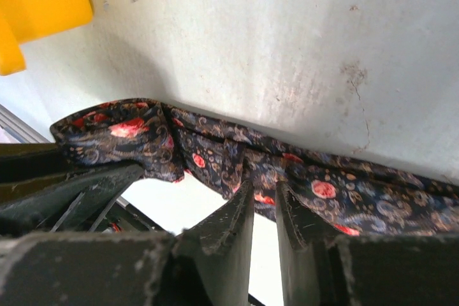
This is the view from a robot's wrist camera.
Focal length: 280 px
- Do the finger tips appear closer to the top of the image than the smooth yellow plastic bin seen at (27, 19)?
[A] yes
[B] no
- B
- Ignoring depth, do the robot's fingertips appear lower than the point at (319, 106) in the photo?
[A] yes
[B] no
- A
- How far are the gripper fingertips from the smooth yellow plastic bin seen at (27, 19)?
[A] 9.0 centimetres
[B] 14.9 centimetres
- B
